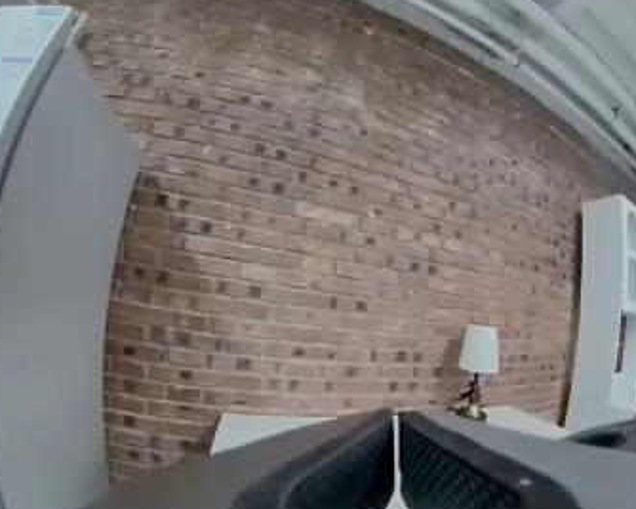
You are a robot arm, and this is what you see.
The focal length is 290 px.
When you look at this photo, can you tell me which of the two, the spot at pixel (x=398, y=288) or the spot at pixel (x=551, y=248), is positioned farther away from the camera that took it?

The spot at pixel (x=551, y=248)

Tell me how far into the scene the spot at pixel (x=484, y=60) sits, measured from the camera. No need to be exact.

Roughly 1266 mm

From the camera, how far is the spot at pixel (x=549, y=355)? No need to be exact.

Roughly 1168 mm

